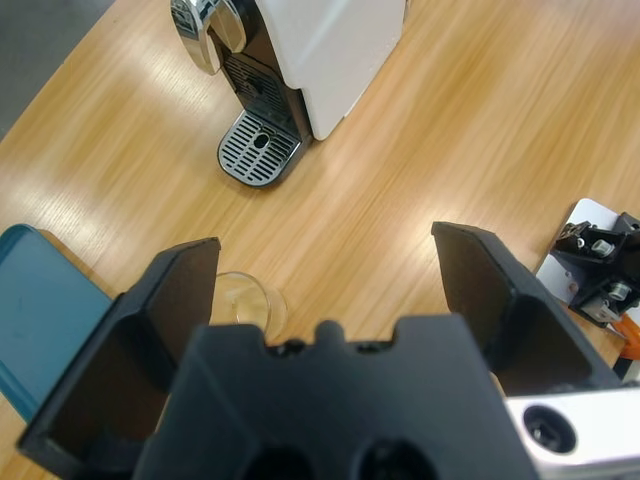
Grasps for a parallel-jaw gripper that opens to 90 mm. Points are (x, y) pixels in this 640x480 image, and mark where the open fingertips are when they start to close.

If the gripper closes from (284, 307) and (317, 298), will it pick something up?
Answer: No

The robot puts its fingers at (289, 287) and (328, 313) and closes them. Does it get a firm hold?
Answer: No

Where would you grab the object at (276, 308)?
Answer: [[262, 313], [293, 308]]

